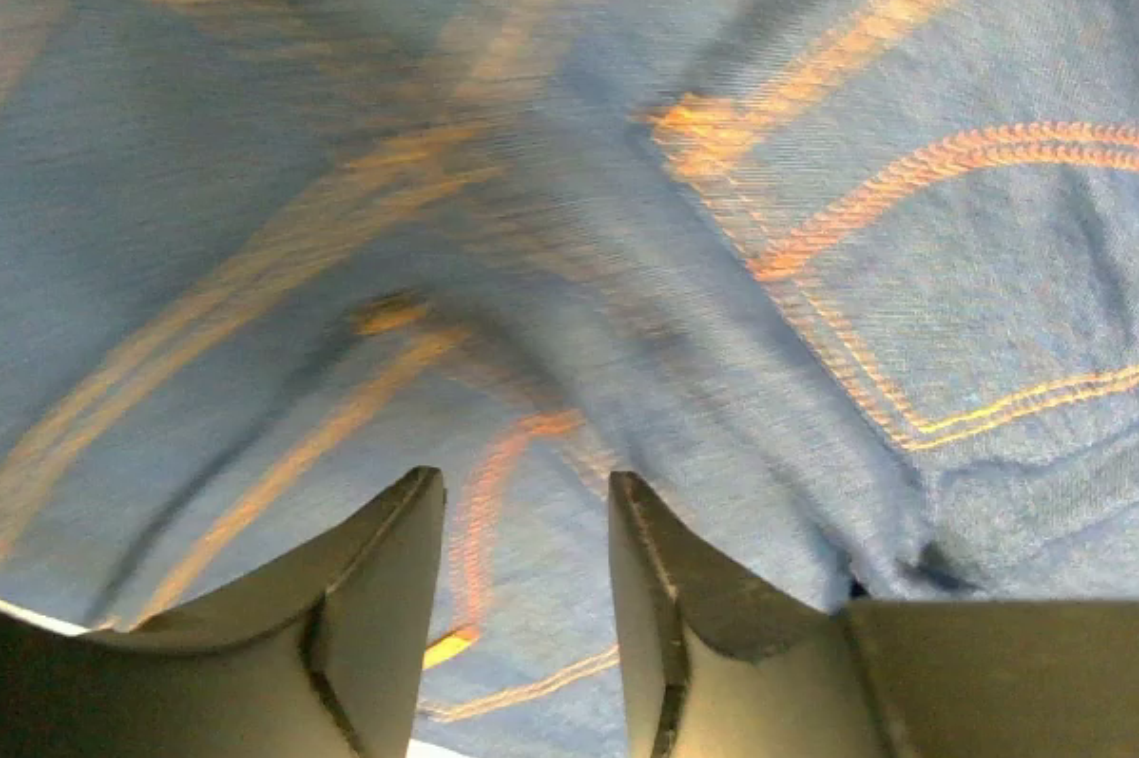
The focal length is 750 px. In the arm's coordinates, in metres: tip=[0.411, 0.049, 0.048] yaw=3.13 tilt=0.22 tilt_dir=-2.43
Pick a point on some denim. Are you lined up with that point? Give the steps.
Denim: at (780, 228)
Where the gripper would land: (502, 380)
Error right in the picture ~ 0.059 m
Error up in the picture ~ 0.035 m
Picture right, in the arm's axes = (cos(yaw), sin(yaw)) = (cos(3.13), sin(3.13)) = (-1.000, 0.012)
Picture up, in the arm's axes = (-sin(yaw), cos(yaw)) = (-0.012, -1.000)
Move = error right * picture right + error up * picture up = 0.059 * (-1.000, 0.012) + 0.035 * (-0.012, -1.000) = (-0.059, -0.034) m
New position = tip + move = (0.411, 0.049) + (-0.059, -0.034) = (0.352, 0.015) m
Distance to move = sqrt((-0.059)**2 + (-0.034)**2) = 0.068 m
Lined up (within 0.02 m)? 0.068 >= 0.02, so no
